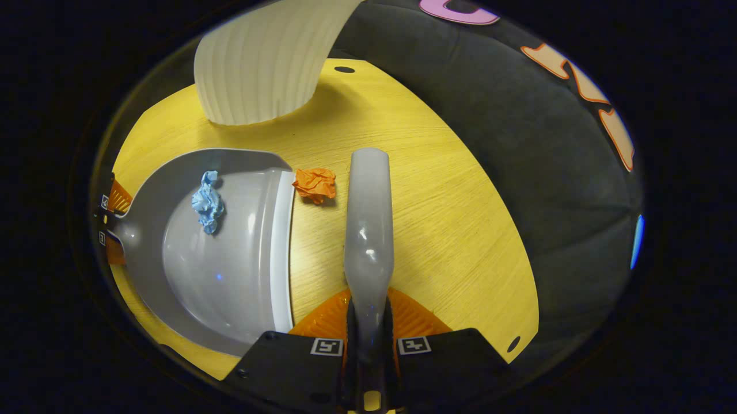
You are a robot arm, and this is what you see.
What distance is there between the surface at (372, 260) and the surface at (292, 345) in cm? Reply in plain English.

Close to 6.9 cm.

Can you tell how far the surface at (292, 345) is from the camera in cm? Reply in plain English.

6.1 cm, roughly.

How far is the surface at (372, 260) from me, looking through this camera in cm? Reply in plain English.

About 10.8 cm from the camera.

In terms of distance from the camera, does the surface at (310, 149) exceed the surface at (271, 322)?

yes

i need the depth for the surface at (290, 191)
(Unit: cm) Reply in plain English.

Around 16.1 cm.

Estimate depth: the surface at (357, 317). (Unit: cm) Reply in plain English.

The surface at (357, 317) sits about 9.8 cm away.

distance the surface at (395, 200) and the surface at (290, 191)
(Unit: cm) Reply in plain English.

About 10.1 cm.

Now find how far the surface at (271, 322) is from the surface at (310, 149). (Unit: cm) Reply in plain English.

Somewhere around 19.2 cm.

